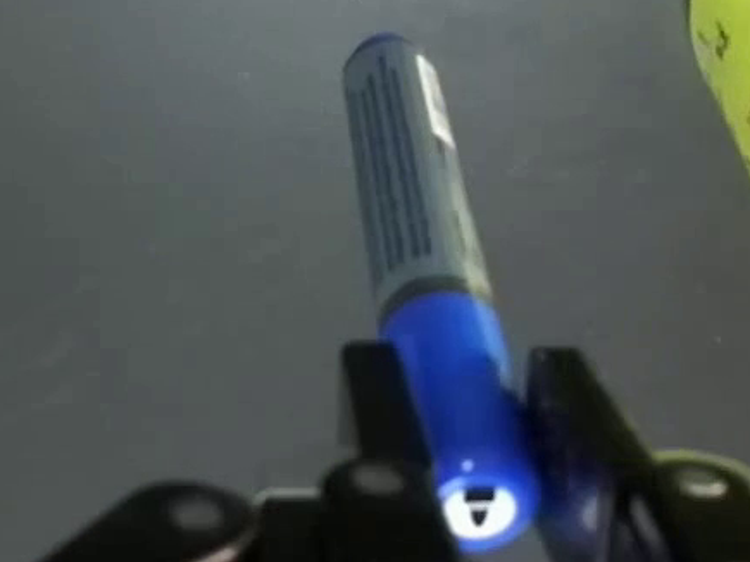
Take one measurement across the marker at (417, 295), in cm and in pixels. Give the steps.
Real span ≈ 1.7 cm
Endpoints: (376, 306), (487, 278)
Span in pixels = √((487 − 376)² + (306 − 278)²) = 114 px
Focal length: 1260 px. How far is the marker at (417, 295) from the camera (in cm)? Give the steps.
Distance from the camera = focal length × real span ÷ span in pixels = 1260 × 1.7 ÷ 114 = 18.8 cm
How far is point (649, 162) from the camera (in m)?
0.366
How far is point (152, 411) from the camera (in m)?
0.436
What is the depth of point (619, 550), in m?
0.132
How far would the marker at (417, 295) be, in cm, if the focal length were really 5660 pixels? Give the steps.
Distance from the camera = focal length × real span ÷ span in pixels = 5660 × 1.7 ÷ 114 = 84.4 cm
